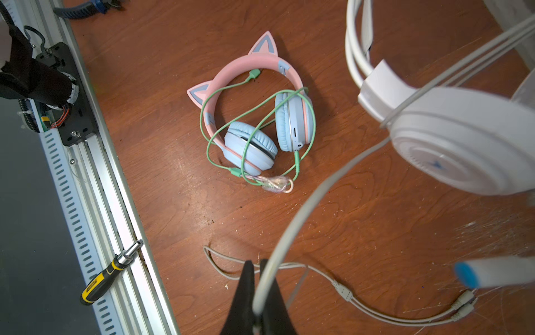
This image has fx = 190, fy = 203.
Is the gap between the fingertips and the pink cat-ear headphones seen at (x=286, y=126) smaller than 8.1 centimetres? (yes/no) no
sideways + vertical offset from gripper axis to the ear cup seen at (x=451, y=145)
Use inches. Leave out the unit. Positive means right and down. 5.2, -1.6
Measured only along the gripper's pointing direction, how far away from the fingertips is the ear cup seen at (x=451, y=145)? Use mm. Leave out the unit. 53
